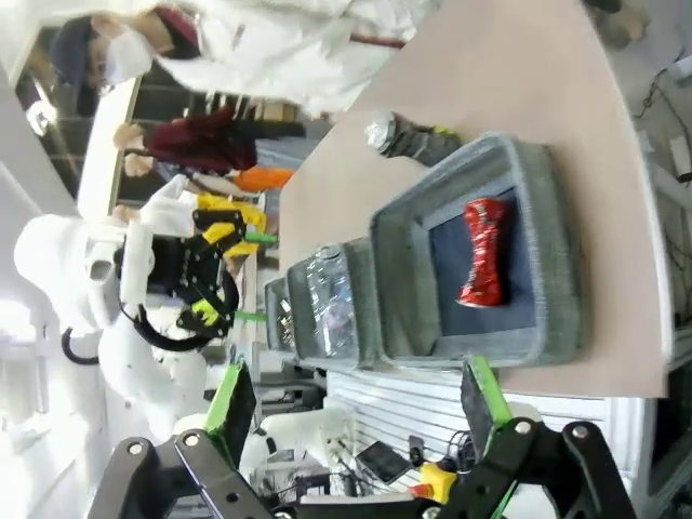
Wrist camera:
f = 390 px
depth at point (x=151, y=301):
40.4 cm
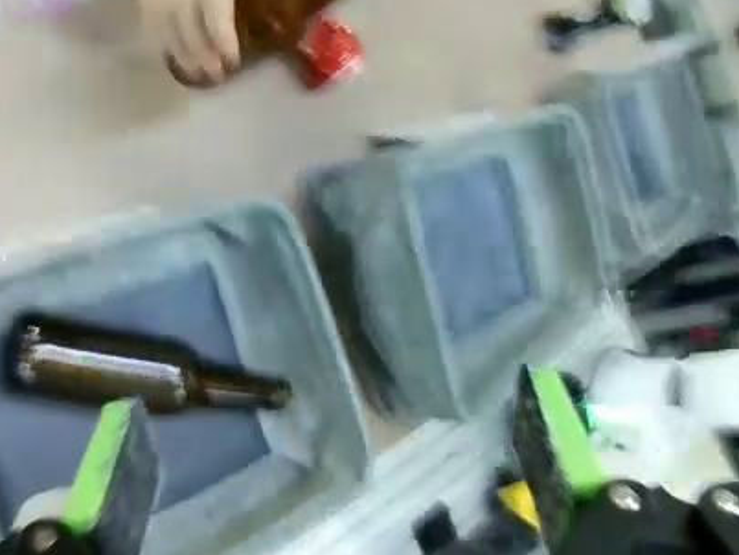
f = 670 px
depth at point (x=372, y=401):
56.0 cm
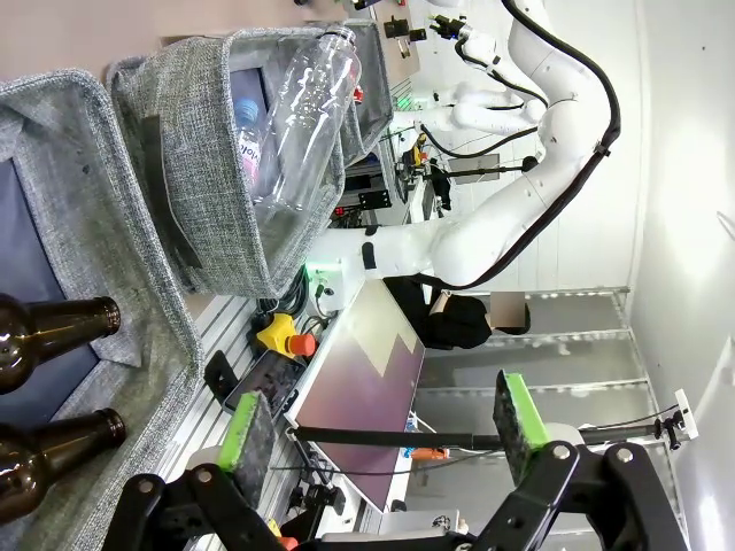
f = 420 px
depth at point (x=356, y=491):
81.8 cm
